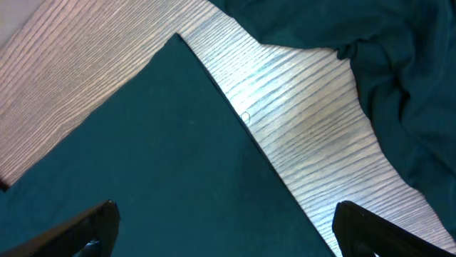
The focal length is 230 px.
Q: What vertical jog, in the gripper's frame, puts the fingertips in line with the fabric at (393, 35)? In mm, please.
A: Up: 60 millimetres
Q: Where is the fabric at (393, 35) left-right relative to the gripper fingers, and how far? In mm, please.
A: Right: 161 millimetres
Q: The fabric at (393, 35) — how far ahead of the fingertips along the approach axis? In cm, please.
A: 16.8 centimetres
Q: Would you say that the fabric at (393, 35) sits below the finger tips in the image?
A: No
